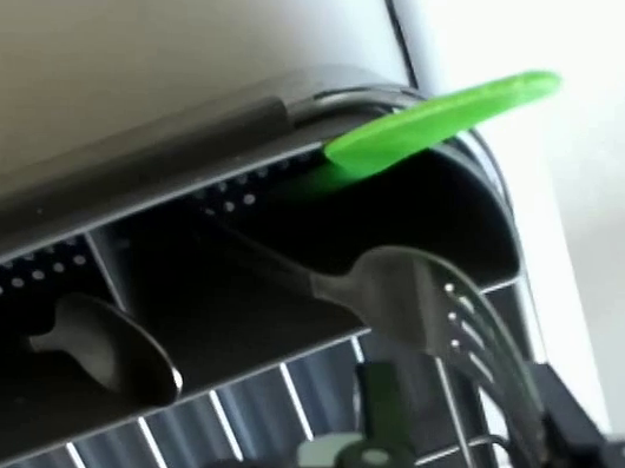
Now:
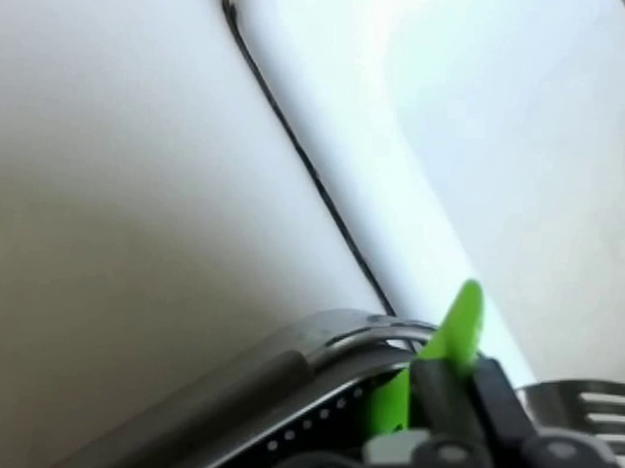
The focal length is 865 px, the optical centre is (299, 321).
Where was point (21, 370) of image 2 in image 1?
[6, 63]
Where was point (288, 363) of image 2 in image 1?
[263, 110]
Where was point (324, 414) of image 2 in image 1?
[290, 173]
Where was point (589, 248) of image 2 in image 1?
out of view
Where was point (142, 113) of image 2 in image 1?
out of view
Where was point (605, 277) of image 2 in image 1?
out of view
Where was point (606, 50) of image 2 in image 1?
out of view
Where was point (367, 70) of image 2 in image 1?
out of view
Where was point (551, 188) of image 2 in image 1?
out of view
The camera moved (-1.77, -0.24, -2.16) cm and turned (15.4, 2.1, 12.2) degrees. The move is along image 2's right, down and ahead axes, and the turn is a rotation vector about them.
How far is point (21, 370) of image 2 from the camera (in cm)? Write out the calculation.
Same point in image 1: (6, 63)
Lens distortion: small
With the camera's turn undone = (6, 63) rotated by (-15.4, -2.1, -12.2) degrees = (-42, 368)
Shift in x = -42 − 21 = -63 px
Pixels from centre = -42 − 299 = -341 px
Depth = (focal length × move right − pixels from centre × move ahead) / shift = (865 × (-1.77) − (-341) × (-2.16)) / (-63) = (-1531.05 − 736.56) / (-63) = -2267.61 / (-63) = 36.0 cm
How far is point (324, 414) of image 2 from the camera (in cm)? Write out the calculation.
Same point in image 1: (290, 173)
Lens distortion: small
With the camera's turn undone = (290, 173) rotated by (-15.4, -2.1, -12.2) degrees = (252, 414)
Shift in x = 252 − 324 = -72 px
Pixels from centre = 252 − 299 = -47 px
Depth = (focal length × move right − pixels from centre × move ahead) / shift = (865 × (-1.77) − (-47) × (-2.16)) / (-72) = (-1531.05 − 101.52) / (-72) = -1632.57 / (-72) = 22.7 cm
